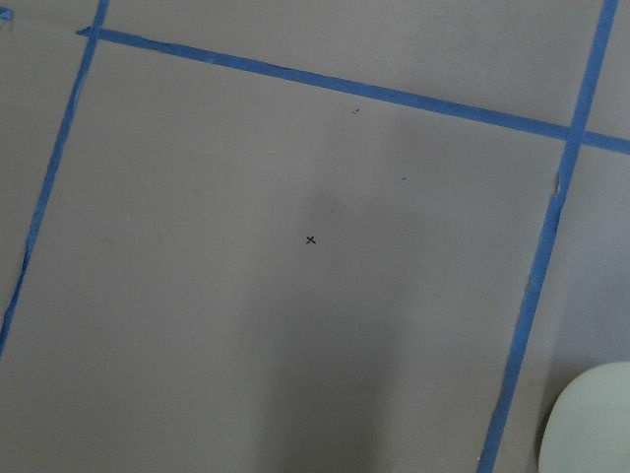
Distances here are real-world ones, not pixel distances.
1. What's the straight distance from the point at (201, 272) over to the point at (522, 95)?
I'd say 11.1 inches.
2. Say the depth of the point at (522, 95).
That's 13.3 inches.
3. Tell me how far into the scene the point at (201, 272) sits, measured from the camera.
It's about 14.5 inches away.
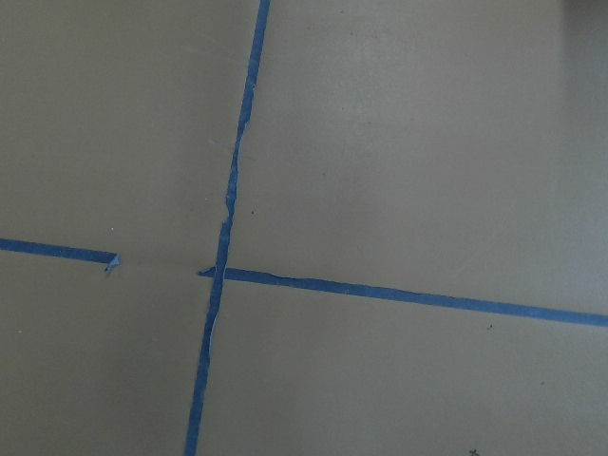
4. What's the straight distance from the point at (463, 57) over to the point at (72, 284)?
I'd say 16.3 inches.
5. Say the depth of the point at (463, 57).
That's 16.7 inches.
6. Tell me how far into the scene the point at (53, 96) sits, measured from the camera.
It's about 15.9 inches away.
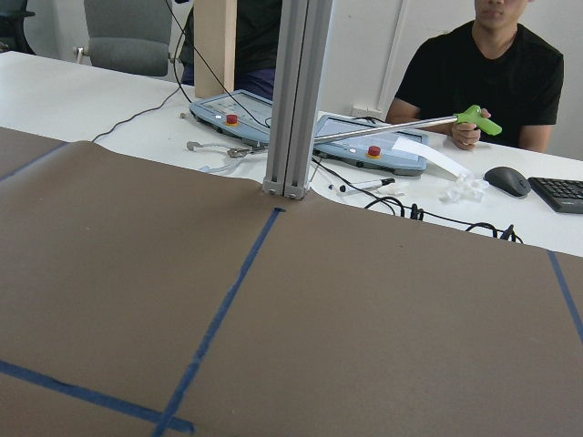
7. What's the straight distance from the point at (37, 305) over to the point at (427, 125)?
I'd say 39.0 inches.
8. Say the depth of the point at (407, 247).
That's 23.1 inches.
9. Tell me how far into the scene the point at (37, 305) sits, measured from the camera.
It's about 16.8 inches away.
